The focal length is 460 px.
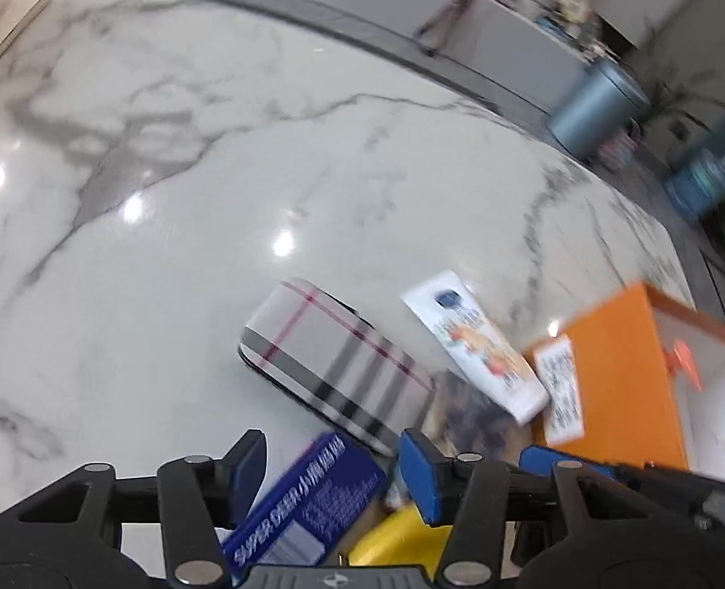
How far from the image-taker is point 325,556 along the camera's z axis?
188 millimetres

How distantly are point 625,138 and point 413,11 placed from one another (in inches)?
40.09

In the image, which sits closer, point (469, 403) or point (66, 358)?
point (66, 358)

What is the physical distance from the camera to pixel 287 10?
4.186 ft

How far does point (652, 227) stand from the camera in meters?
0.630

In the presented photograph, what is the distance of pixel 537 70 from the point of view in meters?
1.572

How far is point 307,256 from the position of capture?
28.7 centimetres

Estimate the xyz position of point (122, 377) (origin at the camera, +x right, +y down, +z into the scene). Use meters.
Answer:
(-0.118, 0.039, 0.201)

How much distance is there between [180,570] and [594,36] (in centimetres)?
215.1

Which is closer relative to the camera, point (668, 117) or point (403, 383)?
point (403, 383)

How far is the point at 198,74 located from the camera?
0.334 m

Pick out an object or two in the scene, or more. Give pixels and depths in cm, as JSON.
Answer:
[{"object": "blue carton", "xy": [309, 504], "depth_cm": 19.8}]

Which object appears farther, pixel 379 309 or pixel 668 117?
pixel 668 117

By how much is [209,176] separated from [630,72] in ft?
7.222

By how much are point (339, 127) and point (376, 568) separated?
0.362m

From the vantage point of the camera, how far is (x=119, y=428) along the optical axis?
0.618 ft

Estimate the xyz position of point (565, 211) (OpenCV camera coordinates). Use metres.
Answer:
(0.233, -0.098, 0.484)

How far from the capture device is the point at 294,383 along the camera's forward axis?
0.729 ft
